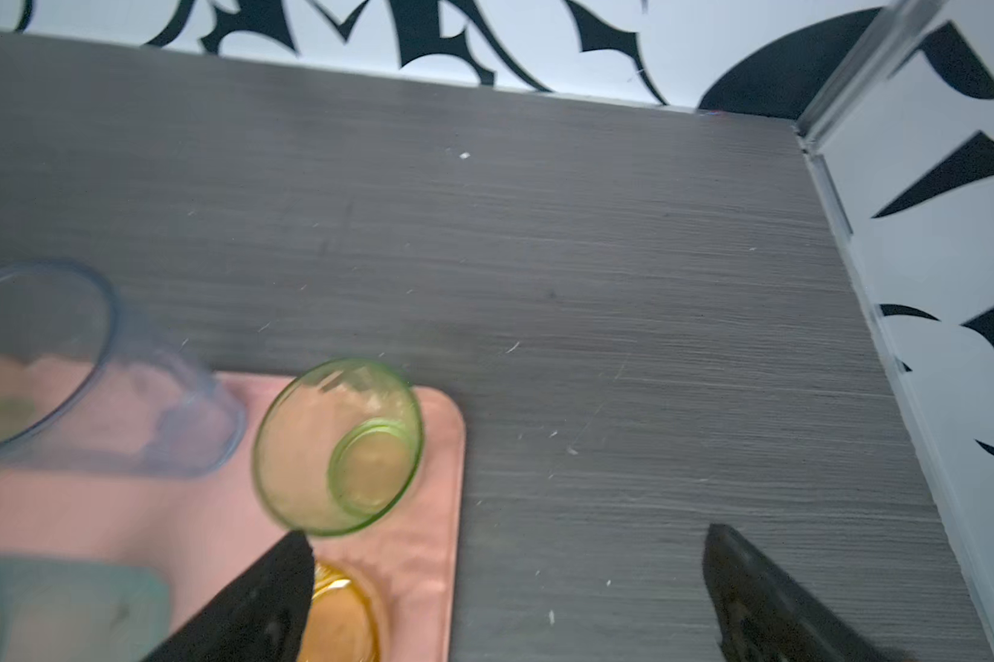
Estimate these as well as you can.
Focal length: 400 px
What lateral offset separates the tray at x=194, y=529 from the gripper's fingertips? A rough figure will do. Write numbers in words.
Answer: Left by twenty centimetres
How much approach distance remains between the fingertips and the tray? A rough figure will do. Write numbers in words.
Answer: Twelve centimetres
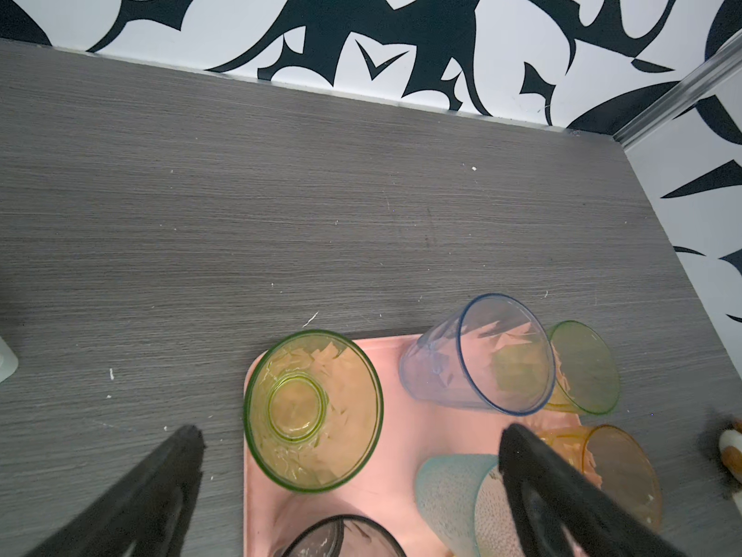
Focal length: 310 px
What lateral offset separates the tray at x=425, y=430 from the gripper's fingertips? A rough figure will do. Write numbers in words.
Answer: Right by eight centimetres
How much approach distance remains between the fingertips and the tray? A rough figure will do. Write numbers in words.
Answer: Sixteen centimetres
